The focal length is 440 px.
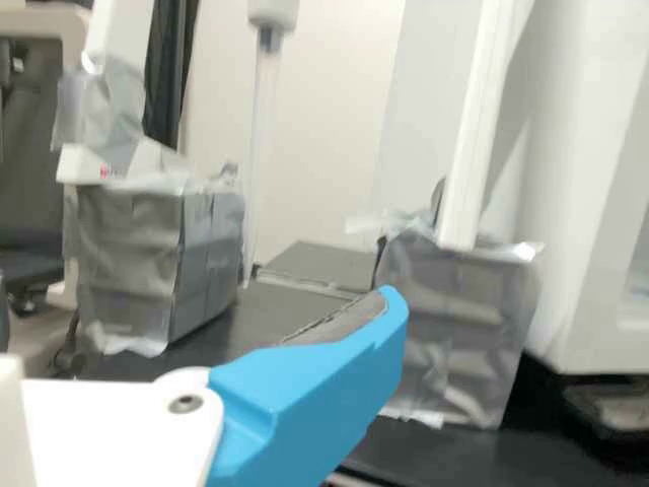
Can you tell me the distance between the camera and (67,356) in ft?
1.32

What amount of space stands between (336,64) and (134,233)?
0.95 m

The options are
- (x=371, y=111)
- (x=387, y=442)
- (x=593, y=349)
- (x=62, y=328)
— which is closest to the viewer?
(x=387, y=442)

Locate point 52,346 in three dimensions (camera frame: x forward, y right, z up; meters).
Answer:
(0.401, -0.248, -0.093)

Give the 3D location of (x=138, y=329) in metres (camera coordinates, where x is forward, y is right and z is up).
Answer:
(0.331, -0.141, -0.064)

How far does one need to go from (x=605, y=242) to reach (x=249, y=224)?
228 mm

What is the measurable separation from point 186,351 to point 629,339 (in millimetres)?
301

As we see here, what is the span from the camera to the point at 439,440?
263mm

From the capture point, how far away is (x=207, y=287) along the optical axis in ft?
1.19

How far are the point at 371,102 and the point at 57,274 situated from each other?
2.959 ft

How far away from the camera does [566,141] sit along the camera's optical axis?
28.5 cm

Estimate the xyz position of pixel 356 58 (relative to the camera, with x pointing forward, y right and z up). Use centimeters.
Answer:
(112.4, 7.0, 46.9)

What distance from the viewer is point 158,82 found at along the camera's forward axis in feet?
4.00

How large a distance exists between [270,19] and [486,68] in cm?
14.0

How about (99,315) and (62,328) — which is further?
(62,328)

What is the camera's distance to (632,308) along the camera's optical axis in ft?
0.96

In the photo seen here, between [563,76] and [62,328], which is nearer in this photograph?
[563,76]

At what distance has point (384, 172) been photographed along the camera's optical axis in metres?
0.54

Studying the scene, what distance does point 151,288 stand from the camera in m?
0.32

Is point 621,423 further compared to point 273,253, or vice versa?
point 273,253

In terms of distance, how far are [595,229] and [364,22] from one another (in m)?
1.00

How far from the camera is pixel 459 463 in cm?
24.6

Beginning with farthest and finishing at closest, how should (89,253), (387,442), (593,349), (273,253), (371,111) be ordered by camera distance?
(273,253) → (371,111) → (89,253) → (593,349) → (387,442)
